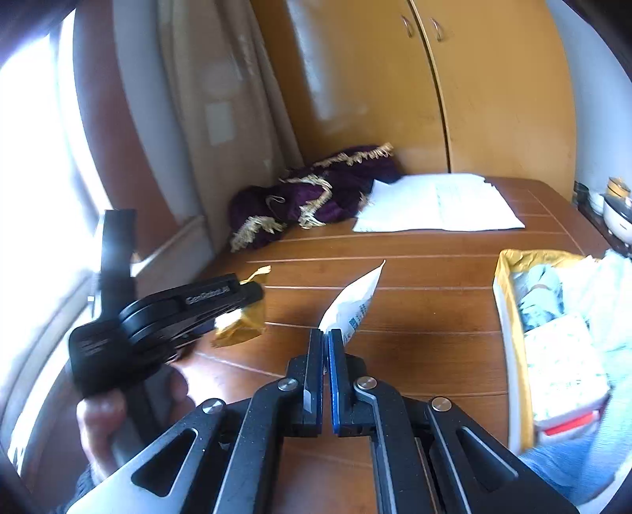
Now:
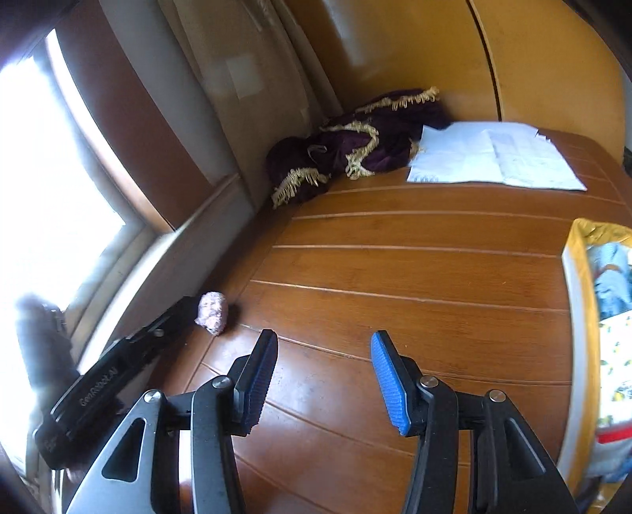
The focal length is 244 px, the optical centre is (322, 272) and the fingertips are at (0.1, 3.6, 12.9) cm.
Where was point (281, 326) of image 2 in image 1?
[233, 354]
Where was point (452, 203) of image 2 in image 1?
[393, 249]
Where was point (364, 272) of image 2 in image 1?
[310, 309]
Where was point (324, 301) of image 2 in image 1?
[272, 334]
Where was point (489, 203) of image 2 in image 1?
[428, 247]
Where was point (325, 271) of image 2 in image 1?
[274, 308]
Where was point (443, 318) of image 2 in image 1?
[382, 346]
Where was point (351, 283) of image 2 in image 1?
[298, 319]
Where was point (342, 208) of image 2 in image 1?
[293, 254]
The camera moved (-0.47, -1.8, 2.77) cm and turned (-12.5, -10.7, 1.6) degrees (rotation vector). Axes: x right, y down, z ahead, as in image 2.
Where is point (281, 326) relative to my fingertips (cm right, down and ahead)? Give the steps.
In image 1: (233, 354)
Lens distortion: too large to triangulate
Estimated depth: about 23.7 cm
Right of the camera = (x - centre x) * depth / focal length = (281 - 322) * 23.7 / 244 = -4.0 cm
Down from the camera = (y - centre y) * depth / focal length = (326 - 272) * 23.7 / 244 = 5.2 cm
Offset = (right, down, depth) - fingertips = (-4.0, 5.2, 23.7) - (0.1, 3.6, 12.9) = (-4.1, 1.6, 10.8) cm
Is that point where the fingertips would close? no
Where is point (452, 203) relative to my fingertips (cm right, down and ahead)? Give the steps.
In image 1: (393, 249)
Lens distortion: too large to triangulate
Estimated depth: about 25.6 cm
Right of the camera: about 15.7 cm
Down from the camera: about -8.3 cm
Offset = (right, down, depth) - fingertips = (15.7, -8.3, 25.6) - (0.1, 3.6, 12.9) = (15.6, -11.9, 12.7) cm
Is that point where the fingertips would close? no
